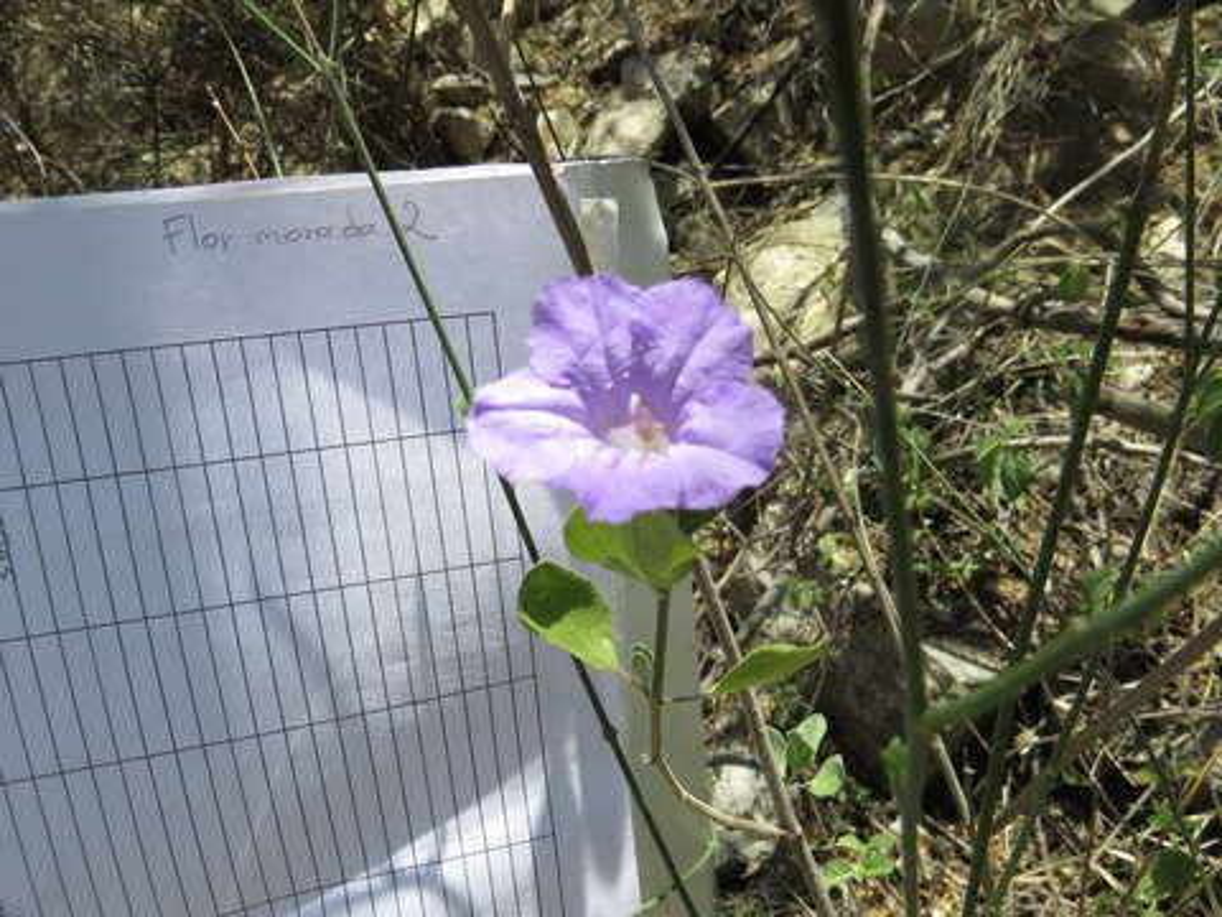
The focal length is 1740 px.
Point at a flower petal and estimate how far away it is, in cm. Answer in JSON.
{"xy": [658, 480], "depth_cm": 23.4}
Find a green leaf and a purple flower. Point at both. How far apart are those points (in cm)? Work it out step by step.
Green leaf: at (635, 546), depth: about 24.7 cm
Purple flower: at (632, 401), depth: about 26.4 cm
Difference in the image plane: about 2.1 cm
Depth difference = 26.4 - 24.7 = 1.7 cm
Straight-line distance = sqrt(difference in the image plane^2 + depth difference^2) = sqrt(2.1^2 + 1.7^2) = 2.7 cm
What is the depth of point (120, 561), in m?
0.355
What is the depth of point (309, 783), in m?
0.369
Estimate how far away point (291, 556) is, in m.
0.361
